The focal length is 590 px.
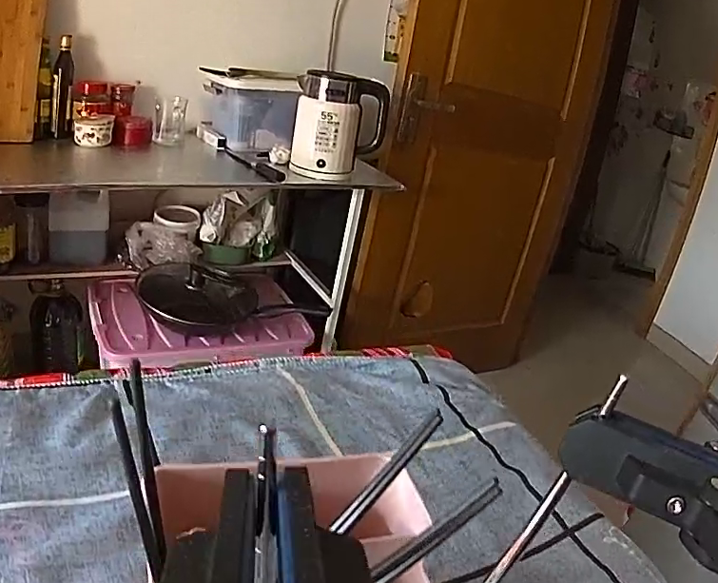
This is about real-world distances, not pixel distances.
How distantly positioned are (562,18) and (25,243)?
1629 mm

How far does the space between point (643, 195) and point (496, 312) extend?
2349 millimetres

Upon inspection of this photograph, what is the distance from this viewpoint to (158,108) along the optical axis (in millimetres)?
1390

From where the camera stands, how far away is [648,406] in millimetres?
2206

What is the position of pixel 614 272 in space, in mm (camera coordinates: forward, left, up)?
(3660, -1722, 148)

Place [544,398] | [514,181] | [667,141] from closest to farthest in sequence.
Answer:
[514,181] < [544,398] < [667,141]

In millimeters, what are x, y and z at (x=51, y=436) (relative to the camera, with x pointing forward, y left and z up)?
(443, 262, -124)

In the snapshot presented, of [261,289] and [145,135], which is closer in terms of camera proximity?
[145,135]

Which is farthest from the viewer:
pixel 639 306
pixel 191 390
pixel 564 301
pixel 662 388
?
pixel 639 306

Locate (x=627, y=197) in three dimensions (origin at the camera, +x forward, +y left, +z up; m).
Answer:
(3.570, -1.795, 0.636)

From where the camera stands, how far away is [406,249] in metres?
1.641

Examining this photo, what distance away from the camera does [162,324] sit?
1324 mm

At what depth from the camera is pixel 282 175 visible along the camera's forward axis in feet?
4.066

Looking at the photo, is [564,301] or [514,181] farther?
[564,301]

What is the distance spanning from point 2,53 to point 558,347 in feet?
7.638

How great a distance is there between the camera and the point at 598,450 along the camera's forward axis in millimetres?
148

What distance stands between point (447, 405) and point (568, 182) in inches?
58.05

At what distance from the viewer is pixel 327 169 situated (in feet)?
4.192

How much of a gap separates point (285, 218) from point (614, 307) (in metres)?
2.228

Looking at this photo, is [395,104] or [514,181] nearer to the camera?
[395,104]

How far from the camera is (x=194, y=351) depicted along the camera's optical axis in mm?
1282

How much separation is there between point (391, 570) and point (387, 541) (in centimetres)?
8.5

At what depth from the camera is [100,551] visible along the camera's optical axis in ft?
1.172
